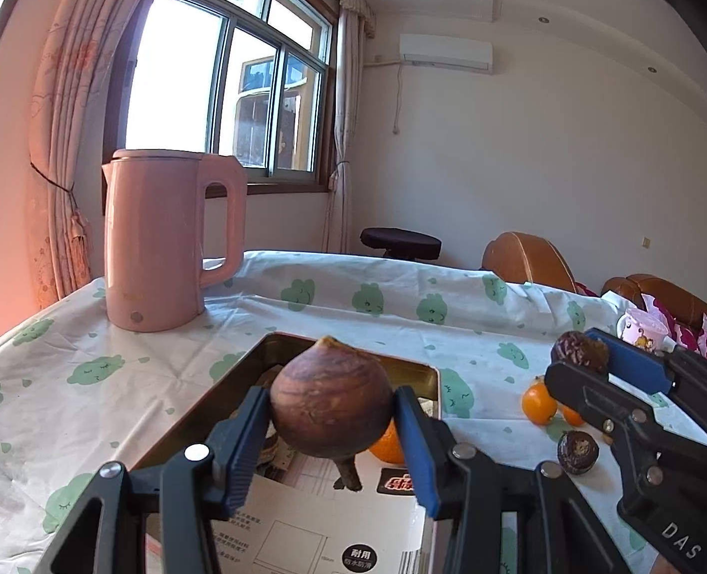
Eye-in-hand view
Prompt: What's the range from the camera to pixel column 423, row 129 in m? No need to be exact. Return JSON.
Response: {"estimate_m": 2.3}

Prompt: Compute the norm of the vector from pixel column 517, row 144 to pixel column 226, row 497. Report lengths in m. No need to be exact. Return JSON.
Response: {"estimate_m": 2.7}

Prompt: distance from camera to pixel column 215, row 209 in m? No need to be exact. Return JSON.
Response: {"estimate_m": 1.3}

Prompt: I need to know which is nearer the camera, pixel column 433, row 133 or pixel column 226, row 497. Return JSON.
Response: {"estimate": "pixel column 226, row 497"}

